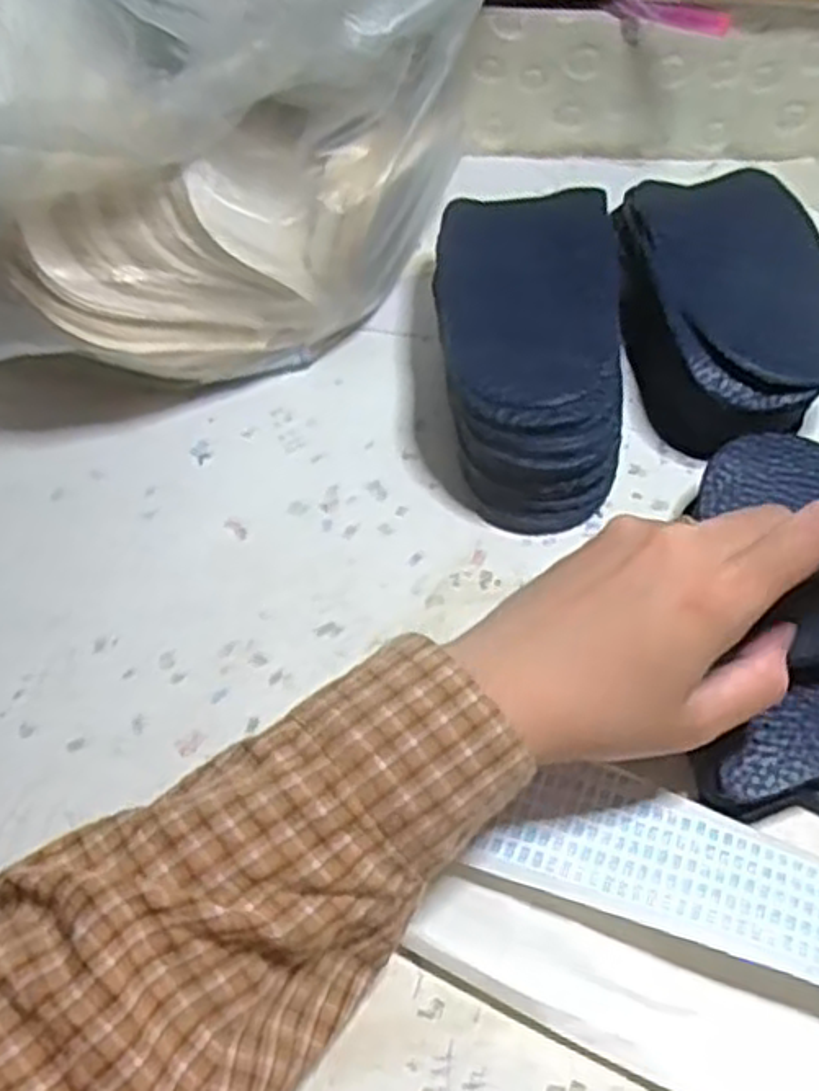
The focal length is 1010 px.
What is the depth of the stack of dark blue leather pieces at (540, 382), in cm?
45.1
